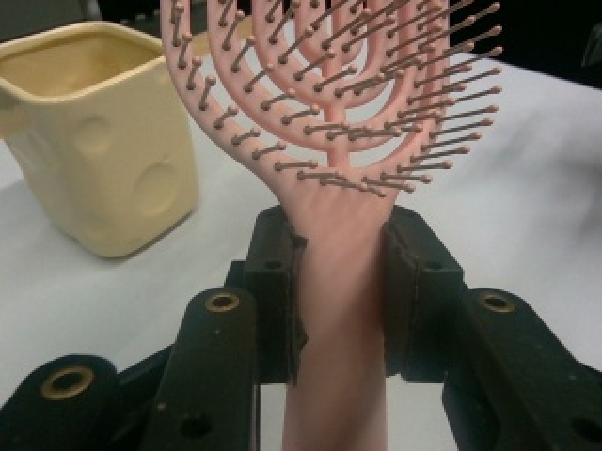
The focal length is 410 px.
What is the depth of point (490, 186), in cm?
31.7
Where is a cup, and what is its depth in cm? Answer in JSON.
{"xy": [108, 202], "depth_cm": 21.6}
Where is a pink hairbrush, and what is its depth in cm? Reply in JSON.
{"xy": [298, 91], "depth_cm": 8.2}
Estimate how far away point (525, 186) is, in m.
0.319
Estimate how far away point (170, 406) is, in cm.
4.9
